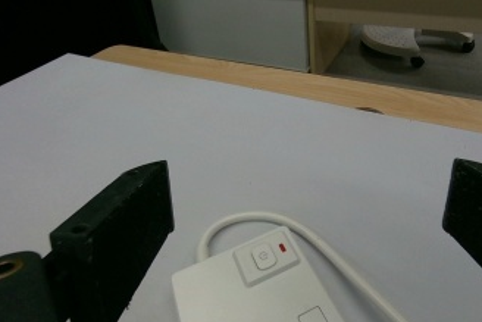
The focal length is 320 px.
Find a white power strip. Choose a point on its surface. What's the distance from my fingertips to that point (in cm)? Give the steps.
Where the fingertips would meet: at (305, 177), depth ≈ 11.2 cm
White power strip: at (253, 288), depth ≈ 19.3 cm
Ahead = object depth − fingertip depth = 19.3 − 11.2 = 8.1 cm
Right of the fingertips ≈ -2.5 cm
Down from the fingertips ≈ 7.4 cm
Distance = √(ahead² + right² + down²) = √(8.1² + (-2.5)² + 7.4²) = 11.3 cm
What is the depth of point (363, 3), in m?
1.257
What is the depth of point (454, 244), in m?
0.230
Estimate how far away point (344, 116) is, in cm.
35.7
